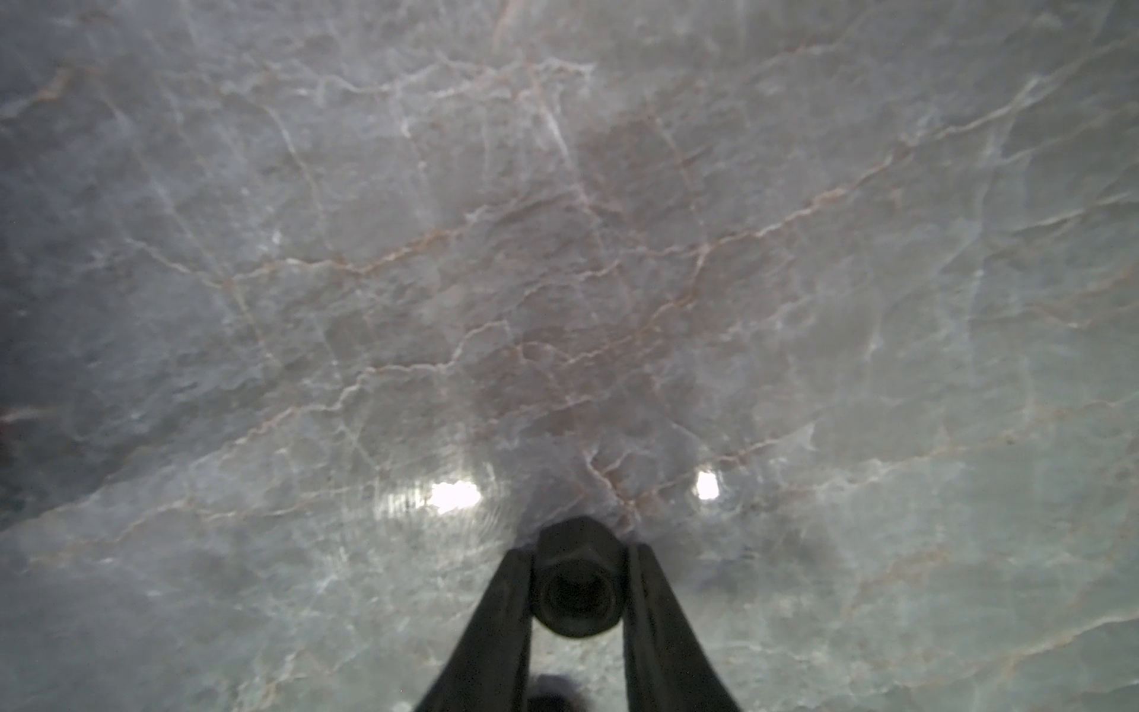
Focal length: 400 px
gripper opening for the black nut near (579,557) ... 2 centimetres
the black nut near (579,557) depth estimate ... 8 centimetres
